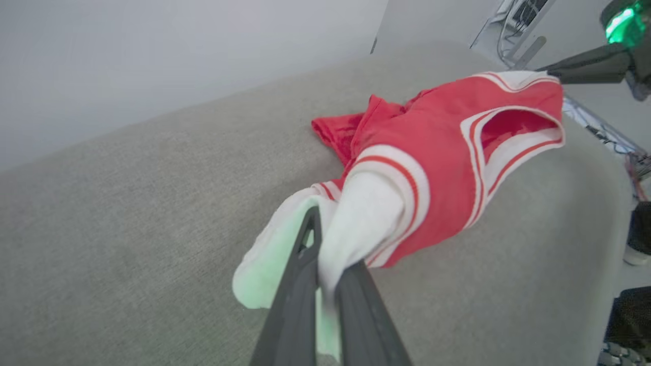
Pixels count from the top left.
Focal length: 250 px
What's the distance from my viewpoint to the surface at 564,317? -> About 9.4 in.
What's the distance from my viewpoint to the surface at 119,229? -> About 8.3 in.
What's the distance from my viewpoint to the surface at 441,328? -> About 8.1 in.
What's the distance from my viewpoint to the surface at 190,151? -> About 10.8 in.
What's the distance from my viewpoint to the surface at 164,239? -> About 8.4 in.
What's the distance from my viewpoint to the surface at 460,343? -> About 7.9 in.
